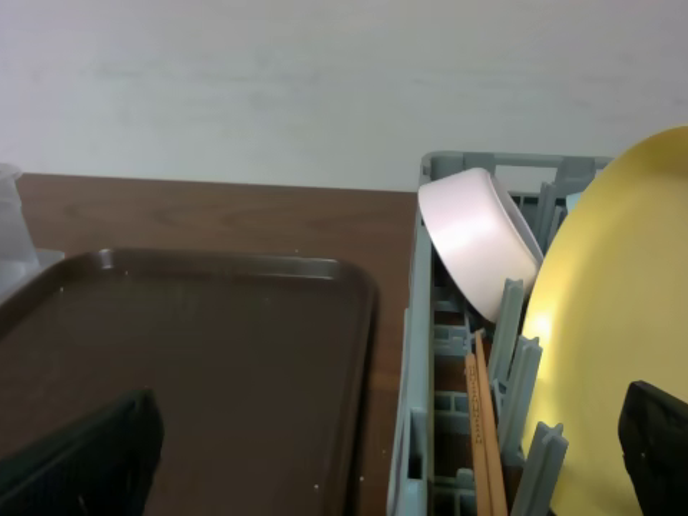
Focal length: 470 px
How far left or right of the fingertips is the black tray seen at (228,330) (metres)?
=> Left by 0.122 m.
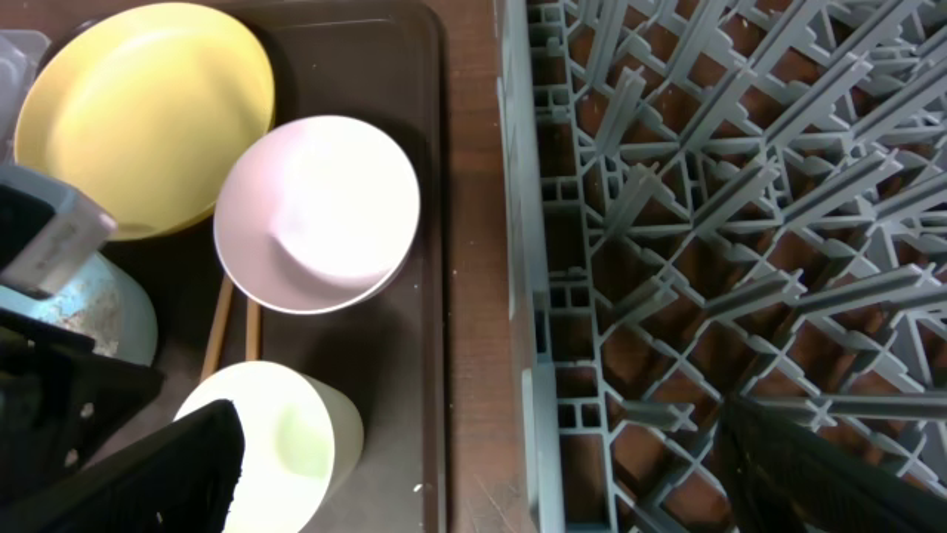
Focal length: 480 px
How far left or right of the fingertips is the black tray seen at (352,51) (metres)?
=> Left by 0.087 m.
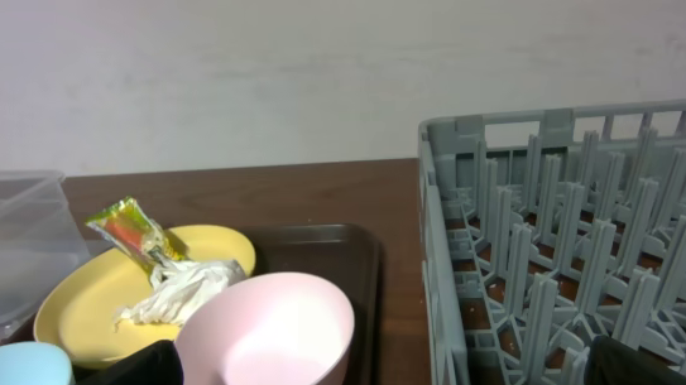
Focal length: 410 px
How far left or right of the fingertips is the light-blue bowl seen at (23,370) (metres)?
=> Left by 0.238 m.
